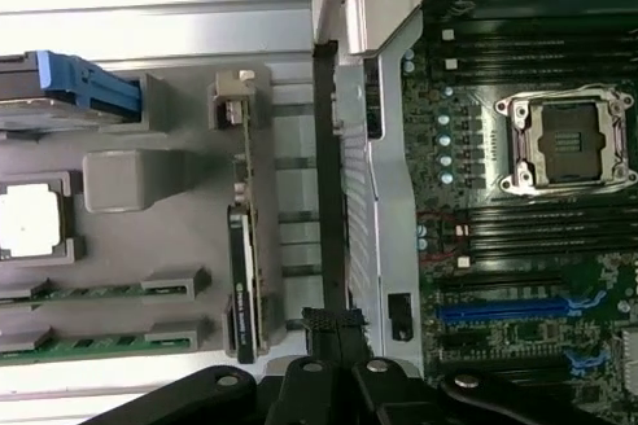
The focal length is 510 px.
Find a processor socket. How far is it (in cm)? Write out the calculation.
Position in the image: (567, 132)
Opposite edges: (512, 144), (625, 136)
Span in pixels = sqrt((625 - 512)**2 + (144 - 136)**2) = 113 px
Real span ~ 8.3 cm
Depth = focal length * real span / span in pixels = 510 * 8.3 / 113 = 37.5 cm
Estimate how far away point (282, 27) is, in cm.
38.3
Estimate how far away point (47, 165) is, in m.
0.37
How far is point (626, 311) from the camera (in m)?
0.36
